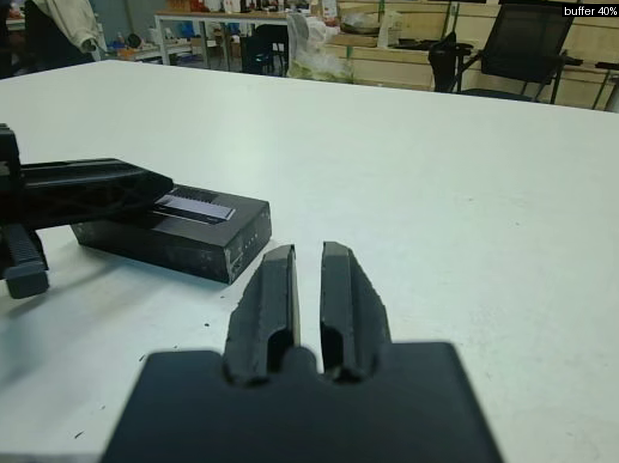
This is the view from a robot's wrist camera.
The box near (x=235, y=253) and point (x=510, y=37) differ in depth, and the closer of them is the box near (x=235, y=253).
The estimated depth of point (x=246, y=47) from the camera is 369 centimeters.
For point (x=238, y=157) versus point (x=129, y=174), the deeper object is point (x=238, y=157).
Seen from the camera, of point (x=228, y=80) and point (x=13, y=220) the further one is point (x=228, y=80).
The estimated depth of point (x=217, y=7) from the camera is 340 centimeters.
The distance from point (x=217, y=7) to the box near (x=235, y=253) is 387 centimeters.
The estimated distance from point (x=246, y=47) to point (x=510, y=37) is 248 centimeters.
